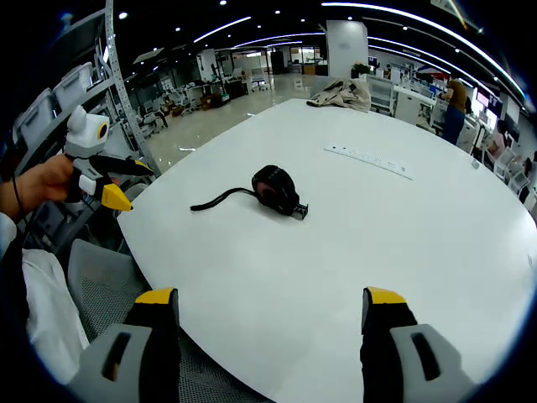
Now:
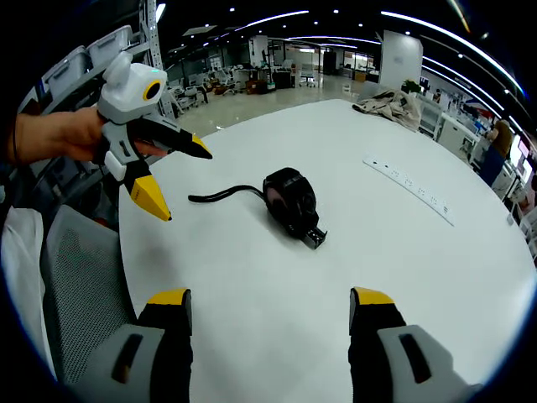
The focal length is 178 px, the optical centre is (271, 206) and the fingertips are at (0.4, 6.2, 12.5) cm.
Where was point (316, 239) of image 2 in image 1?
[302, 212]
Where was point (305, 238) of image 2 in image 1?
[293, 213]
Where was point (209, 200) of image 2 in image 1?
[209, 206]
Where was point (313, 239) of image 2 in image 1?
[299, 212]
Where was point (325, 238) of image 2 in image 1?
[308, 209]
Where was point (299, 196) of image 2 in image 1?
[282, 183]
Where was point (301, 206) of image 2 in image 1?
[285, 189]
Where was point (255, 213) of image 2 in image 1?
[249, 207]
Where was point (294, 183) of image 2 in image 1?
[276, 174]
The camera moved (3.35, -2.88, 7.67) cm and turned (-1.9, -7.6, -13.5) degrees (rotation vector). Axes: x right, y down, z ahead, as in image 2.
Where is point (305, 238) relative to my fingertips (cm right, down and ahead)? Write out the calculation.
Match in image 1: (293, 213)
Lens distortion: small
Corrected for the turn = (293, 213) rotated by (1.9, 7.6, 13.5) degrees = (316, 215)
Shift in y = 215 − 238 = -23 px
Pixels from centre = 215 − 206 = 9 px
Depth = (focal length × move down − pixels from centre × move ahead) ÷ shift = (178 × (-2.88) − 9 × 7.67) ÷ (-23) = (-512.64 − 69.03) ÷ (-23) = -581.67 ÷ (-23) = 25.3 cm
Right of the camera ≈ 5.0 cm
Down from the camera ≈ 4.5 cm
From the fingertips = (right, down, depth) − fingertips = (5.0, 4.5, 25.3) − (0.4, 6.2, 12.5) = (4.6, -1.7, 12.8) cm
Between the fingers? no
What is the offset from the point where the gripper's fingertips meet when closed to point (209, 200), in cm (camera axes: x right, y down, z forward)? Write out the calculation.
Match in image 1: (209, 206)
Lens distortion: small
Corrected for the turn = (209, 206) rotated by (1.9, 7.6, 13.5) degrees = (236, 189)
Shift in x = 236 − 209 = 27 px
Pixels from centre = 236 − 271 = -35 px
Depth = (focal length × move right − pixels from centre × move ahead) ÷ shift = (178 × 3.35 − (-35) × 7.67) ÷ 27 = (596.3 − (-268.45)) ÷ 27 = 864.75 ÷ 27 = 32.0 cm
Right of the camera ≈ -11.7 cm
Down from the camera ≈ -1.3 cm
From the fingertips = (right, down, depth) − fingertips = (-11.7, -1.3, 32.0) − (0.4, 6.2, 12.5) = (-12.1, -7.5, 19.5) cm
Between the fingers? no
